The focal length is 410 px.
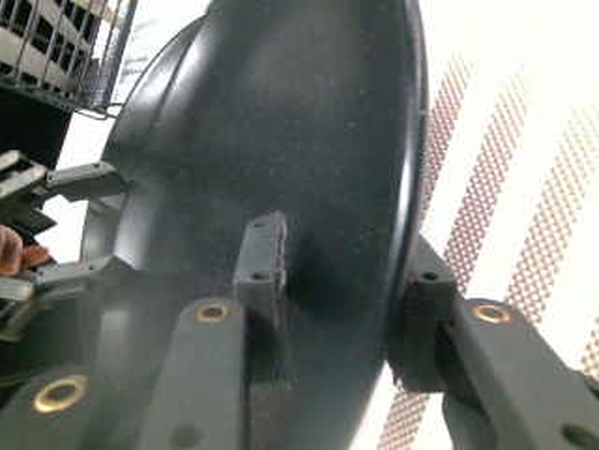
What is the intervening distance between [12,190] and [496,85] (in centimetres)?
24.4

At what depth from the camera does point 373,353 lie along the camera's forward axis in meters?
0.074

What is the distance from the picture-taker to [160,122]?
235mm

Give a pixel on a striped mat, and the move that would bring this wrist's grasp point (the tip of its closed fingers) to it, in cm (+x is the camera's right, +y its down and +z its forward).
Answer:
(553,188), offset (6.9, -1.7, 1.0)

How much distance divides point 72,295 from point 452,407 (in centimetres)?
19.6

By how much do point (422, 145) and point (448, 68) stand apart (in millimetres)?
99

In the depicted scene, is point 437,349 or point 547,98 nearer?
point 437,349

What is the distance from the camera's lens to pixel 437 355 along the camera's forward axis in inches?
2.97

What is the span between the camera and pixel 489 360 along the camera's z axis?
0.058m

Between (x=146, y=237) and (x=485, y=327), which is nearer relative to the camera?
(x=485, y=327)

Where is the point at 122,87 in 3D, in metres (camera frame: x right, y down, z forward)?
(-0.160, -0.125, 0.363)

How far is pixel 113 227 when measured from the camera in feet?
0.826

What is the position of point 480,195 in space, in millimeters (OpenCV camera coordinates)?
(60, -10, 137)

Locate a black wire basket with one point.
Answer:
(15, 45)

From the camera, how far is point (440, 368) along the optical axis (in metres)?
0.075

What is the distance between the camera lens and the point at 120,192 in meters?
0.238

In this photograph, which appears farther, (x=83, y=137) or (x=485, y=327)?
(x=83, y=137)

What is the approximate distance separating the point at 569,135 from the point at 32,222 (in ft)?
0.905

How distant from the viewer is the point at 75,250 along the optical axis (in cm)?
37.5
